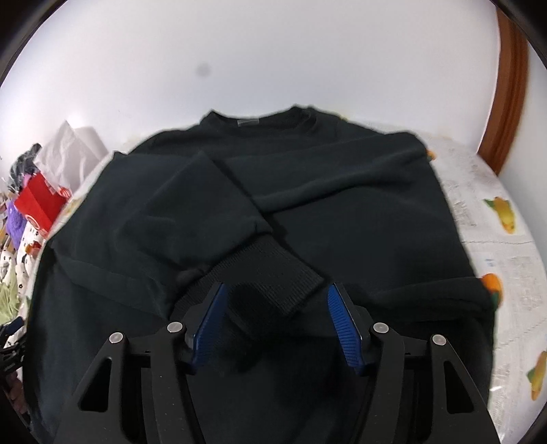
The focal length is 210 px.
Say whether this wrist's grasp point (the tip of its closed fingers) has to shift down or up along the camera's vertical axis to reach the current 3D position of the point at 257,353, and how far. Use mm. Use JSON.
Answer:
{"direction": "down", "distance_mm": 40}

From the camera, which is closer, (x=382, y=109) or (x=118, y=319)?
(x=118, y=319)

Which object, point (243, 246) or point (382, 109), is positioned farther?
point (382, 109)

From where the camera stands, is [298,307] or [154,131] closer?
[298,307]

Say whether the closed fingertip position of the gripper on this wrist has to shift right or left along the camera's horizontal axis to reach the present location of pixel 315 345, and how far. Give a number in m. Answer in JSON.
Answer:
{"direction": "right", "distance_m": 0.023}

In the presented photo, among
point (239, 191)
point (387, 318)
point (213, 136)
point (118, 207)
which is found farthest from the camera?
point (213, 136)

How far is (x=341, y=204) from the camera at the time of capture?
17.1cm

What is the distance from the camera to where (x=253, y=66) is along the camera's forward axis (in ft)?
0.96

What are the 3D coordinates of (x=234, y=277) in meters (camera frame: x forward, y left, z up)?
(0.137, 0.028, -0.031)

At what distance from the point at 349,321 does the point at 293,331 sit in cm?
5.2

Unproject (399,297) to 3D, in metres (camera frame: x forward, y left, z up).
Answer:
(0.114, -0.079, -0.043)

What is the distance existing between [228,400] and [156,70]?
53.3 centimetres

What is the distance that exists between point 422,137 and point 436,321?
35.0cm

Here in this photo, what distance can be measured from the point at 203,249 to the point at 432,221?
0.20 m

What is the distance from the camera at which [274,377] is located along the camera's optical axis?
0.10 metres

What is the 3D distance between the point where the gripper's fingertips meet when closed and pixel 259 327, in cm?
2.7

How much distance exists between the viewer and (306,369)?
0.350 ft

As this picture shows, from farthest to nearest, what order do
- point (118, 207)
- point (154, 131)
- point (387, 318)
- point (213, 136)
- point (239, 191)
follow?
point (154, 131) > point (213, 136) > point (118, 207) > point (239, 191) > point (387, 318)

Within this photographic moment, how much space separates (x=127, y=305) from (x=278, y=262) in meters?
0.14

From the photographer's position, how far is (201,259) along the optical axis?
145mm

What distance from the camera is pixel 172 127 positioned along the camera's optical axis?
40.3 centimetres

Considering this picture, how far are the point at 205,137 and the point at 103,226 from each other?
20.5cm

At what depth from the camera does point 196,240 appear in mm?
154

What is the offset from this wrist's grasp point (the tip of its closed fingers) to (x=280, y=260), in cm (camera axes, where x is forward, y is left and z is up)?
(1.0, -0.1, 1.7)

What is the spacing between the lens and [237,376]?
10.7cm

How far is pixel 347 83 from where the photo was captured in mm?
294

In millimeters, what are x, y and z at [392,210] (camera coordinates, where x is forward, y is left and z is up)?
(161, -99, 17)
